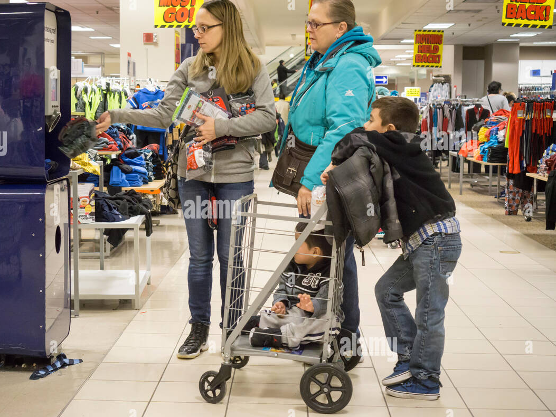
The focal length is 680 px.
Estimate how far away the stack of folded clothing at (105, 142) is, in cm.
671.1
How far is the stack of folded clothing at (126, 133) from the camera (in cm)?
769.5
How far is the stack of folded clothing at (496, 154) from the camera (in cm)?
971.5
